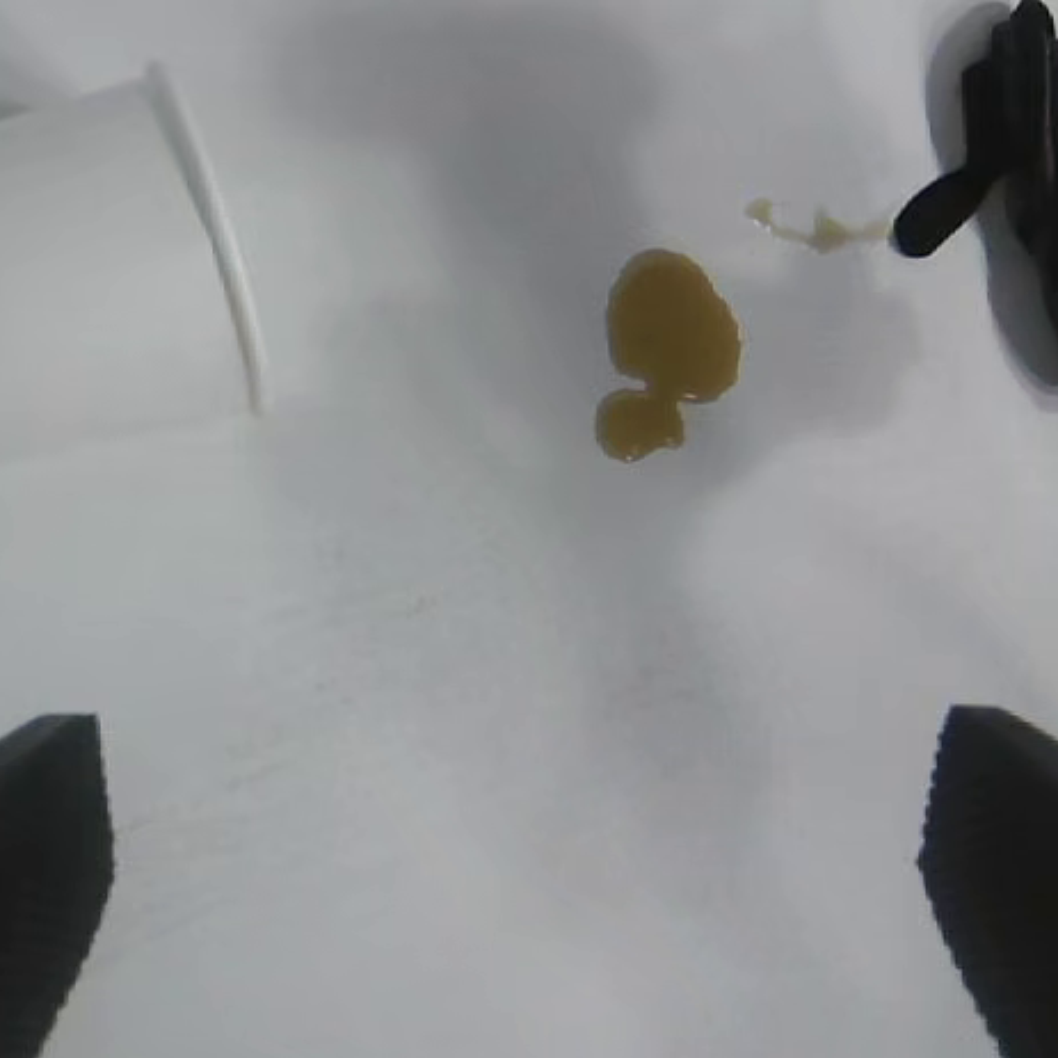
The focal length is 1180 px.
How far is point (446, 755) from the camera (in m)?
0.291
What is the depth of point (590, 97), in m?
0.309
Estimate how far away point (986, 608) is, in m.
0.378
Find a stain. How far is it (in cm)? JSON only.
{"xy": [670, 327], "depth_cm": 32.0}
